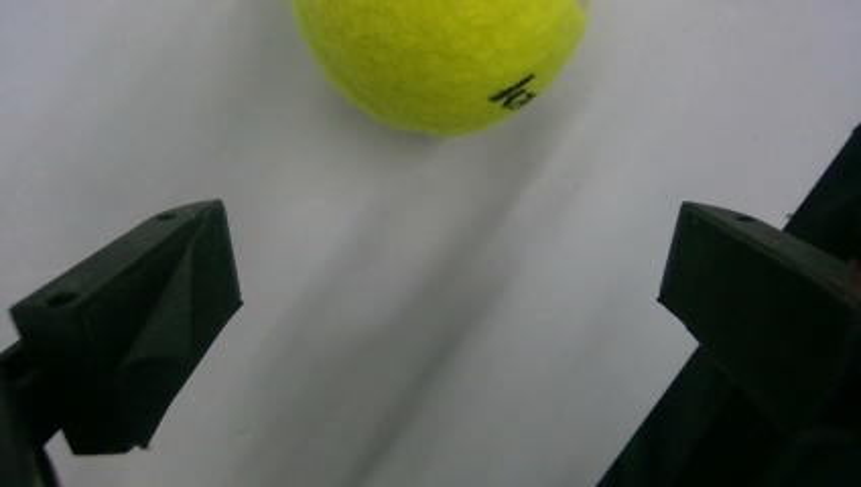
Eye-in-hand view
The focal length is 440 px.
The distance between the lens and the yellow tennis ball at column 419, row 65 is 3.3 inches.
